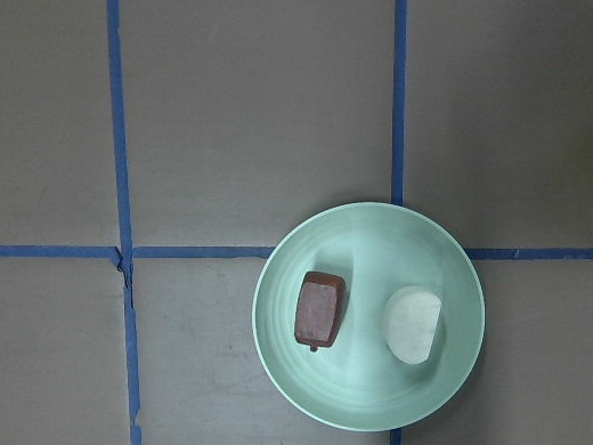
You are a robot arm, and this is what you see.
Please work out how wide the pale green plate is.
A: 4 centimetres B: 11 centimetres C: 6 centimetres D: 20 centimetres
D: 20 centimetres
